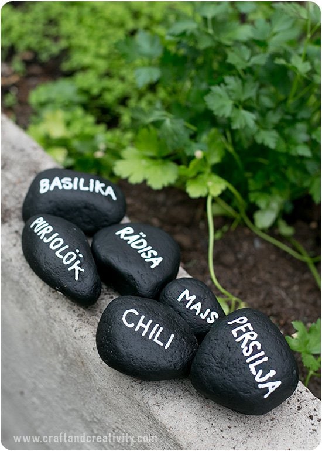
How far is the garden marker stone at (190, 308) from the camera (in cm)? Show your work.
Opposite edges: (168, 283), (210, 328)
Physical size ~ 4.8 cm
Size in pixels = sqrt((210 - 168)**2 + (328 - 283)**2) = 62 px
Focal length ~ 780 px
Depth = focal length * physical size / size in pixels = 780 * 4.8 / 62 = 60.4 cm
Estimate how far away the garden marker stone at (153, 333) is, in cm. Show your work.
Opposite edges: (95, 343), (198, 344)
Physical size ~ 7.5 cm
Size in pixels = sqrt((198 - 95)**2 + (344 - 343)**2) = 103 px
Depth = focal length * physical size / size in pixels = 780 * 7.5 / 103 = 56.8 cm
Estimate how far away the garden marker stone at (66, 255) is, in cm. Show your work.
Opposite edges: (25, 224), (101, 290)
Physical size ~ 8.1 cm
Size in pixels = sqrt((101 - 25)**2 + (290 - 224)**2) = 101 px
Depth = focal length * physical size / size in pixels = 780 * 8.1 / 101 = 62.6 cm
